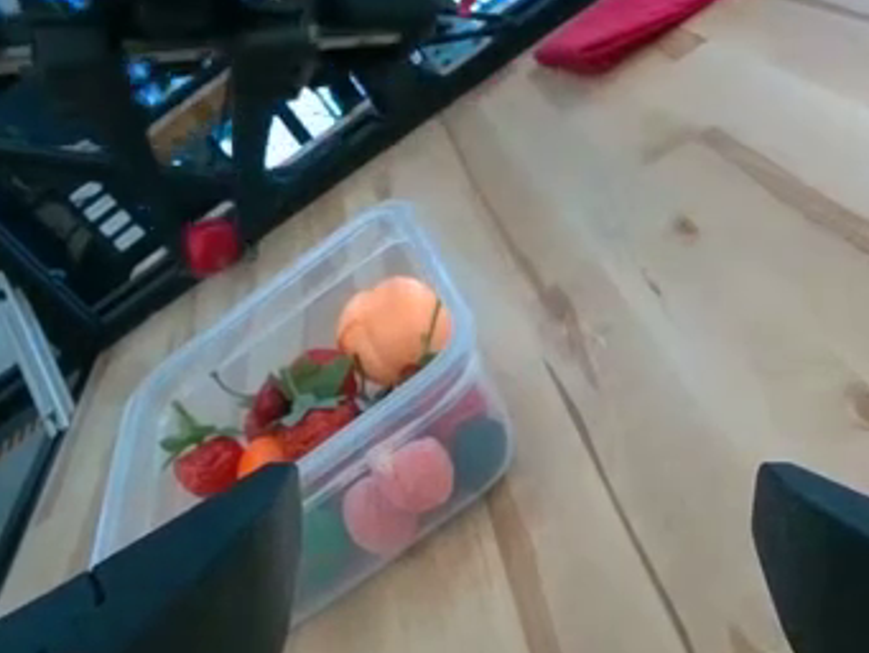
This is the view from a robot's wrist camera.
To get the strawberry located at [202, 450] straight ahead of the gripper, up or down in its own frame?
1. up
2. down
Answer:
2.
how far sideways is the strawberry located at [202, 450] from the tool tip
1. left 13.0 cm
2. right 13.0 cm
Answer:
1.
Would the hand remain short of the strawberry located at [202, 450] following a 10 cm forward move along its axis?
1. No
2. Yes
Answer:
2.
